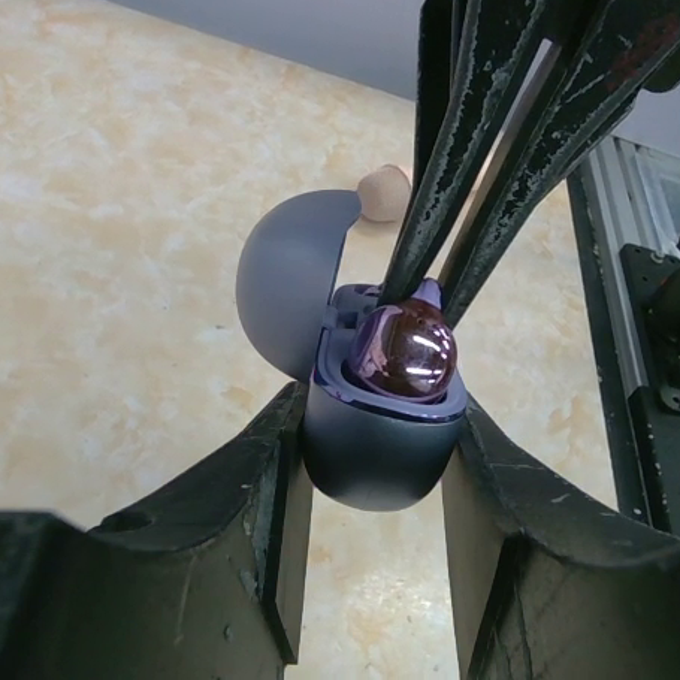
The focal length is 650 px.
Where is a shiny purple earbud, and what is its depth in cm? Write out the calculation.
Location: (402, 362)
Opposite edges: (348, 363), (451, 333)
Apparent size = √((451 − 348)² + (363 − 333)²) = 107 px
Actual size ≈ 1.8 cm
Depth = focal length × actual size / apparent size = 650 × 1.8 / 107 = 10.9 cm
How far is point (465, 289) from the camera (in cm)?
11.5
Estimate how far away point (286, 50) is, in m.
0.74
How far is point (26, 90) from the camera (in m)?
0.55
